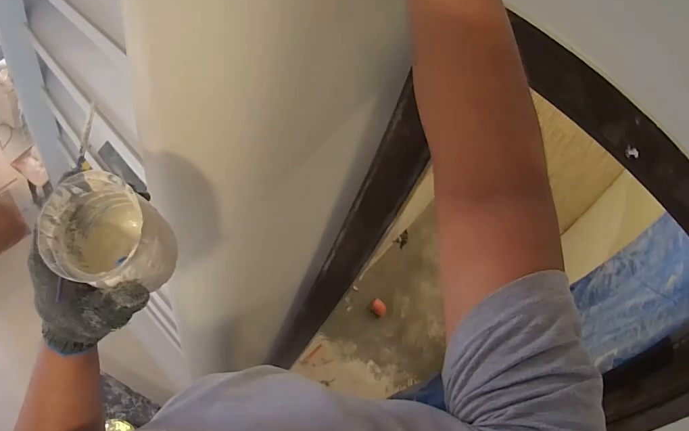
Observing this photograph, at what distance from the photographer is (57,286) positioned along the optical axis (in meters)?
0.26

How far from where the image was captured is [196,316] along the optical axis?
2.483 feet

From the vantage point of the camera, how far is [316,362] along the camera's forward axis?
7.014ft

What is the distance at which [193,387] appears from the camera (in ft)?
1.41

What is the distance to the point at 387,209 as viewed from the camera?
32.69 inches

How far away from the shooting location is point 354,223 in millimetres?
891

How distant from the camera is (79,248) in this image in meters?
0.28
